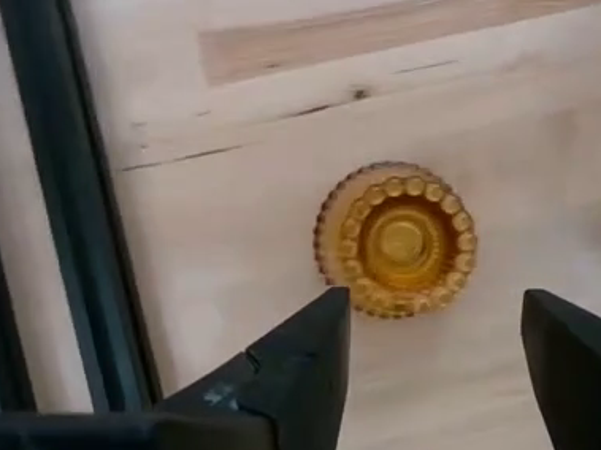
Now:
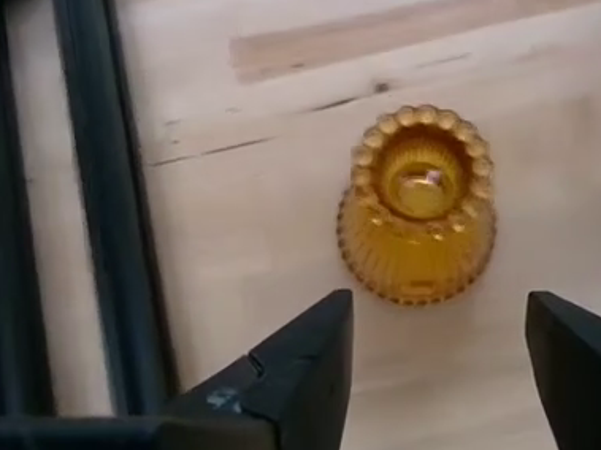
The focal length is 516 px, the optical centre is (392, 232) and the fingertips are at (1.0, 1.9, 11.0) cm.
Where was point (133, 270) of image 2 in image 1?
[108, 283]
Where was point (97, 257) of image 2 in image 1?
[66, 265]
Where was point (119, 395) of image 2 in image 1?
[100, 400]
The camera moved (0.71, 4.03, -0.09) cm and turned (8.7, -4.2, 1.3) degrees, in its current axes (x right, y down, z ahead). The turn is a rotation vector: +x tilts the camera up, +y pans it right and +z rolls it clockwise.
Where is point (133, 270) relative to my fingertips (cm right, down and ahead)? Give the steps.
In image 1: (108, 283)
Lens distortion: small
Without the rotation = (108, 283) rotated by (-8.7, 4.2, -1.3) degrees = (151, 367)
Parallax in y = 367 - 270 = 97 px
Pixels from centre = 367 - 232 = 135 px
Depth = (focal length × move down - pixels from centre × move ahead) / parallax = (516 × 4.03 - 135 × (-0.09)) / 97 = (2079.48 - (-12.15)) / 97 = 2091.63 / 97 = 21.6 cm
Right of the camera = (x - centre x) × depth / focal length = (133 - 392) × 21.6 / 516 = -10.8 cm
Down from the camera = (y - centre y) × depth / focal length = (270 - 232) × 21.6 / 516 = 1.6 cm
Offset = (right, down, depth) - fingertips = (-10.8, 1.6, 21.6) - (1.0, 1.9, 11.0) = (-11.8, -0.3, 10.6) cm
Between the fingers? no
